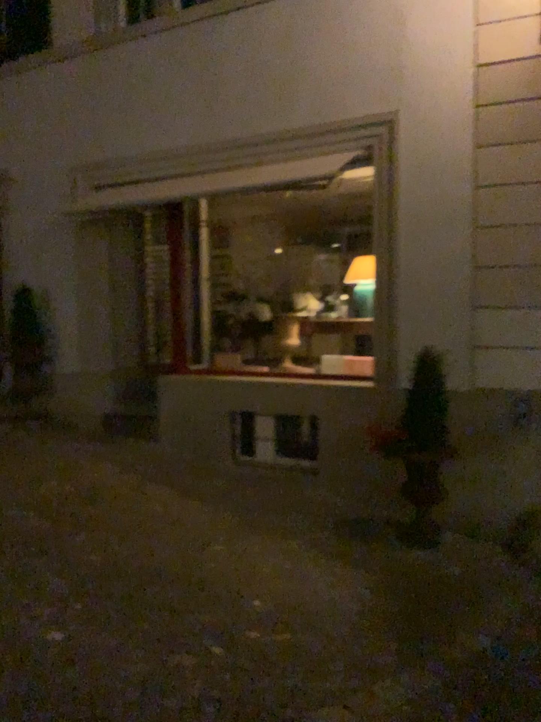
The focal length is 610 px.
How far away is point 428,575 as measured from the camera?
4148mm

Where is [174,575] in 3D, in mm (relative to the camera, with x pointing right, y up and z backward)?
(-580, -1360, -3725)

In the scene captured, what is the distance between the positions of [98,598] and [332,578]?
4.77 ft

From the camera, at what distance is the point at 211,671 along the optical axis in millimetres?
2885

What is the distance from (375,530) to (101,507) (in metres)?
2.13

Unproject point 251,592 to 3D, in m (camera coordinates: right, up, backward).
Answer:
(-0.11, -1.42, -3.61)

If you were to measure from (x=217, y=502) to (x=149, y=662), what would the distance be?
2.12 meters

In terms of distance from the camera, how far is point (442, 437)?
457 centimetres

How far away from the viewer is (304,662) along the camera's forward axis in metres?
3.02

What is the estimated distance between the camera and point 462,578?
417 centimetres

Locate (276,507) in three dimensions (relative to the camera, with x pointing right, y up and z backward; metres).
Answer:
(0.06, -1.27, -4.98)

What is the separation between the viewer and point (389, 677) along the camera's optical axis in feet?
9.78

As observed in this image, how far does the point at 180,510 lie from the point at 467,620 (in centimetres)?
222

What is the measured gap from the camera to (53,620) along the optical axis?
10.4 feet

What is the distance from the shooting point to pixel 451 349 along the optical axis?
4.77m

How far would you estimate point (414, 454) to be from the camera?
4.57 m
